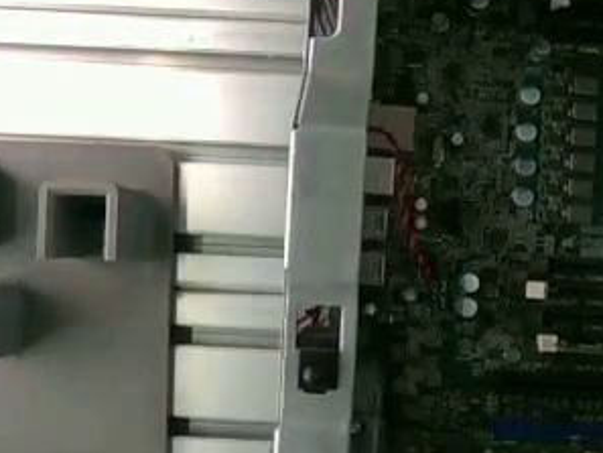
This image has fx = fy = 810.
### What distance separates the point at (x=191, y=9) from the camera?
36 cm.

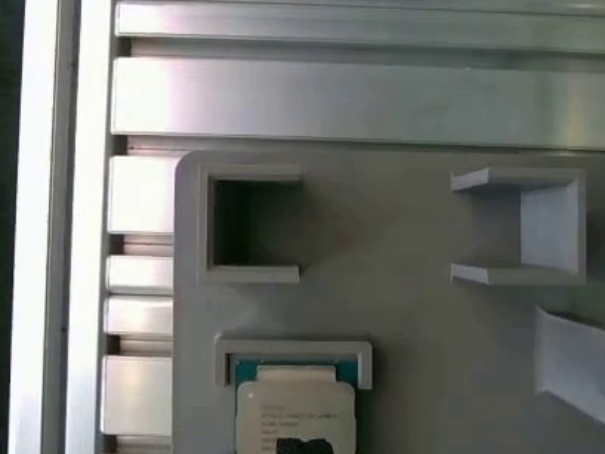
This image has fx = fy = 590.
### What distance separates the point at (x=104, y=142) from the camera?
23 cm.

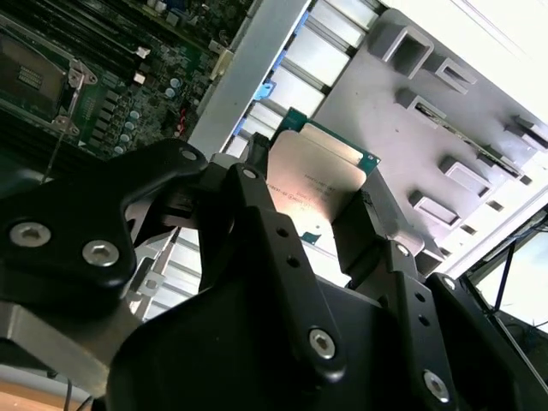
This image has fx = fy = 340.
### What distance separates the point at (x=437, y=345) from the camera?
8 cm.

